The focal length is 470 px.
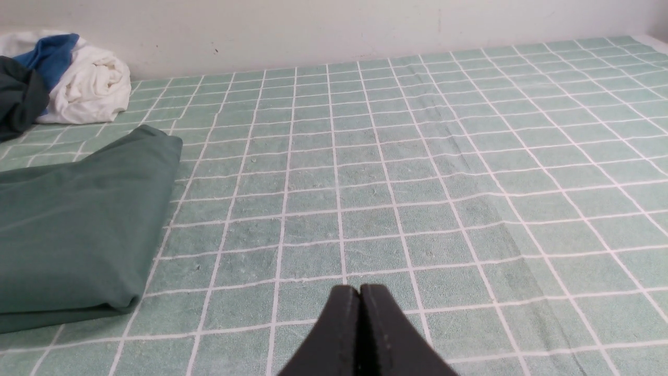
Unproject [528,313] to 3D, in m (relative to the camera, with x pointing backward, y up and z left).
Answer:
(-0.306, -0.075, -0.119)

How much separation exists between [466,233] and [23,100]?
1.881 ft

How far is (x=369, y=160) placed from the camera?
19.26 inches

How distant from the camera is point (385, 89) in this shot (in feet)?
2.151

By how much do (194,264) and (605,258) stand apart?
1.006ft

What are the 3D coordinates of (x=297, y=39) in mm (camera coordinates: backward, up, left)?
(-750, 248, 73)

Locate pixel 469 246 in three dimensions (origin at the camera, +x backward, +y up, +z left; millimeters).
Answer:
(-366, -39, -97)

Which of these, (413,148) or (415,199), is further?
(413,148)

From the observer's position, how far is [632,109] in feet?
1.778

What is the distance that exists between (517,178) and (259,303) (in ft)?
0.857

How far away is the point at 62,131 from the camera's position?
0.607m

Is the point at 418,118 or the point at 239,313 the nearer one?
the point at 239,313

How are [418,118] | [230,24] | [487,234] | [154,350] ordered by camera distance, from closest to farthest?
[154,350] → [487,234] → [418,118] → [230,24]

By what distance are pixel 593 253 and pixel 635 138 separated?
0.204 meters

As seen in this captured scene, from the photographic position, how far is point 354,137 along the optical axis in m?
0.537

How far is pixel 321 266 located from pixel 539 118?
1.093ft

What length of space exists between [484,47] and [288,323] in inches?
24.64

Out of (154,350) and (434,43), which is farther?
(434,43)

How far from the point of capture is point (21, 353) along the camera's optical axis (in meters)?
0.310

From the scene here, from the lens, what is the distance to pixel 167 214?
1.407 feet

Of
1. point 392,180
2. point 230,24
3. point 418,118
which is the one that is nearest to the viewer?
point 392,180

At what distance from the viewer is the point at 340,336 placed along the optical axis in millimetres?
88

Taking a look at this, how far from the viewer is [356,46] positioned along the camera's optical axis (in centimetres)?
76.1
